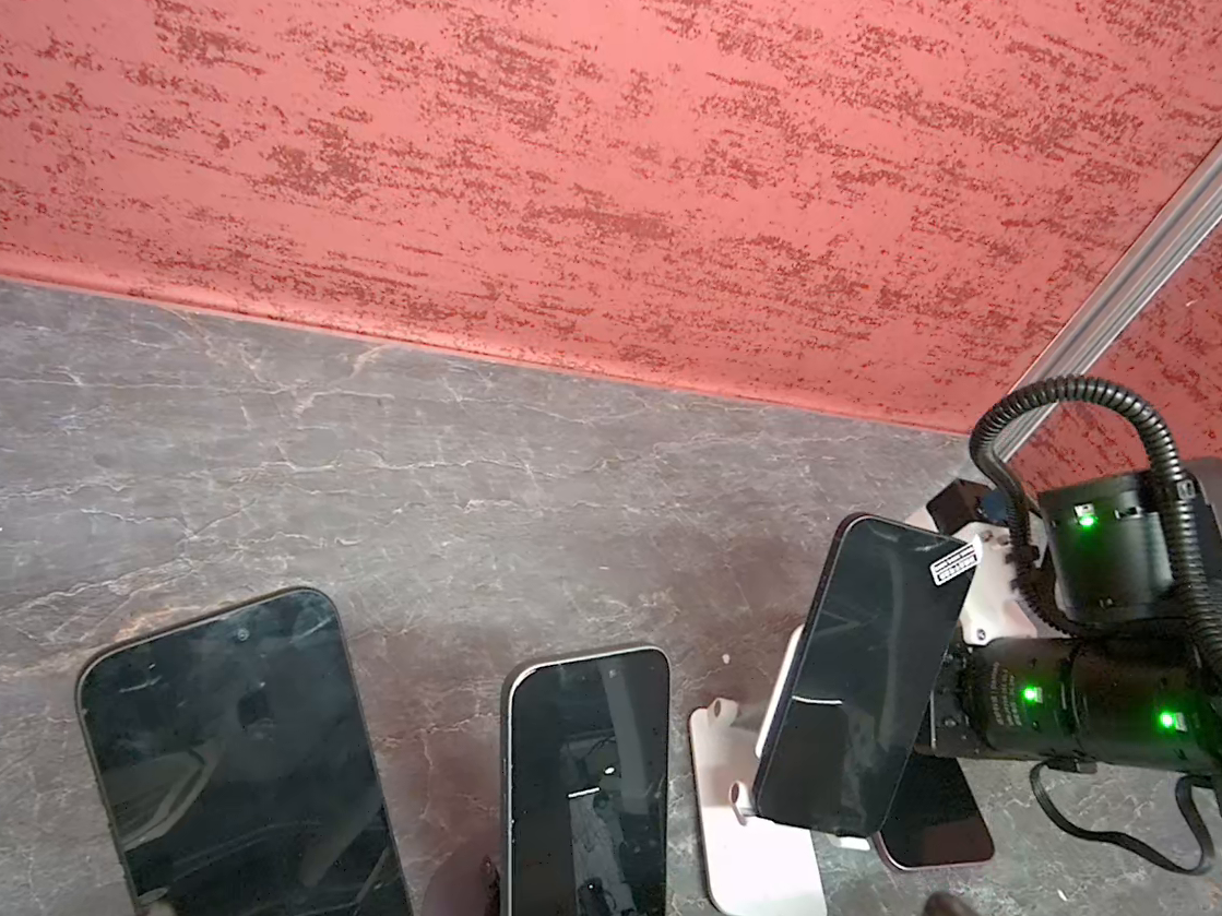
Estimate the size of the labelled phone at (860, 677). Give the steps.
Real size ≈ 14.6 cm
Edges: (803, 828), (917, 529)
Size in pixels = √((917 − 803)² + (828 − 529)²) = 320 px
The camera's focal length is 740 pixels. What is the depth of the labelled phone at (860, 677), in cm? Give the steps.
Depth = focal length × real size ÷ size in pixels = 740 × 14.6 ÷ 320 = 33.8 cm
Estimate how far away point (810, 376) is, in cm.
75.5
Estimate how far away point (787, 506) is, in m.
0.62
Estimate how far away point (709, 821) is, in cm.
39.6
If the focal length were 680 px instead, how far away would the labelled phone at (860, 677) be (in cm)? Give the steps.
Depth = focal length × real size ÷ size in pixels = 680 × 14.6 ÷ 320 = 31.0 cm
